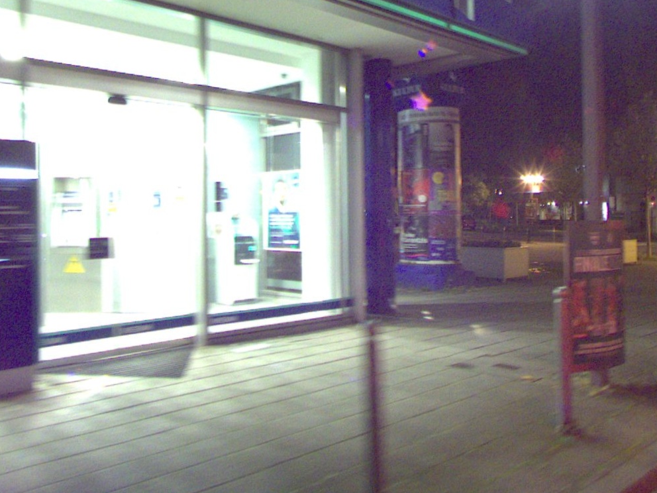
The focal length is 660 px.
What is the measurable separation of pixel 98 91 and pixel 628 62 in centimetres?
4826

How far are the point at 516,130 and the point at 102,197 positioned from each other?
51.3 meters

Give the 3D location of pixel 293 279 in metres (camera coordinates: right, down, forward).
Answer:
(-0.61, 0.52, 11.04)

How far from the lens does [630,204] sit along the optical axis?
57.2m

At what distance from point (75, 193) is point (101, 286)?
1405mm

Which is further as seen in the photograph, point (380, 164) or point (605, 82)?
point (380, 164)

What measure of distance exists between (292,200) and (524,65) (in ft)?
175

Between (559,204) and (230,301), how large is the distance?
56.0m

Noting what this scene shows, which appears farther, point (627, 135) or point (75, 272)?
point (627, 135)

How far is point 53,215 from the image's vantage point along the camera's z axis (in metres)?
9.20

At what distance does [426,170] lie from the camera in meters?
12.8

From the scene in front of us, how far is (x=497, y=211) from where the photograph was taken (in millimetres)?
68926

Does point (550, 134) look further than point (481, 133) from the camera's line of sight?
Yes

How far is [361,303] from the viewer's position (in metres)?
10.4

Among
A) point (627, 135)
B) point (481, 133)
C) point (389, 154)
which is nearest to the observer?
point (389, 154)

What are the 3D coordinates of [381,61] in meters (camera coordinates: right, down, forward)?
(0.73, -2.49, 9.21)

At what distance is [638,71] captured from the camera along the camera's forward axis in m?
47.3

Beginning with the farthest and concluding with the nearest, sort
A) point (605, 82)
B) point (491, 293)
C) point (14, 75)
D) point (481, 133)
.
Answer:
1. point (481, 133)
2. point (491, 293)
3. point (605, 82)
4. point (14, 75)

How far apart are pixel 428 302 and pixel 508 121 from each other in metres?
51.5

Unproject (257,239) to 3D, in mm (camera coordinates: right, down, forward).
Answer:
(-1142, -106, 10403)

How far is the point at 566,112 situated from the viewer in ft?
213

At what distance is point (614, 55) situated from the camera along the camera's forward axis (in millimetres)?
5776

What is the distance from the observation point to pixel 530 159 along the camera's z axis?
2217 inches
